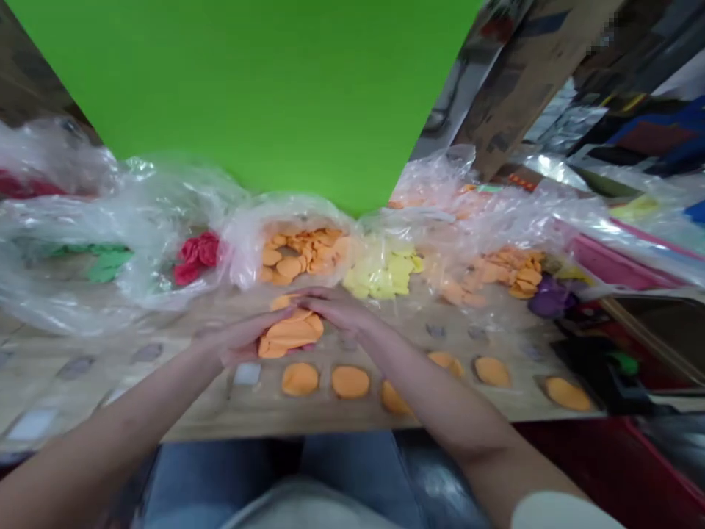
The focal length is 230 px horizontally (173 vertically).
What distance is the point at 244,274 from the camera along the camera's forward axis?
1.400 ft

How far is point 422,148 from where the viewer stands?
1.197 meters

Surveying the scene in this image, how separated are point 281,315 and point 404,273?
385mm

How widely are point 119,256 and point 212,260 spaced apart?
0.217 meters

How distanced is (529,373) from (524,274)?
0.316 metres

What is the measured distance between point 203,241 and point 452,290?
582 mm

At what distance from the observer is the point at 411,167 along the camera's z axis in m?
0.679

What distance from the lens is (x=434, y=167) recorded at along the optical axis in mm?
720

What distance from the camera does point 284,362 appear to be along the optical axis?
1.273 ft

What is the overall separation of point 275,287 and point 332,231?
262 mm

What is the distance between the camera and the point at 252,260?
0.422 metres

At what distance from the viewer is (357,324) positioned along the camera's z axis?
29.8 cm

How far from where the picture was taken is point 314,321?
12.02 inches

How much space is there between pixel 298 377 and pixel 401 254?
42.7 centimetres

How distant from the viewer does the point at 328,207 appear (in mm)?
469

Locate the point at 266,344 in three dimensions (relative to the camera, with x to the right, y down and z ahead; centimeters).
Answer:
(-11.0, 13.6, 28.6)

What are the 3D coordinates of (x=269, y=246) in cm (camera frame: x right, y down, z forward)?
(-20.8, -6.1, 56.1)

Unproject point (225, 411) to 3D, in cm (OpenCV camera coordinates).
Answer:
(-18.9, 29.2, 32.7)
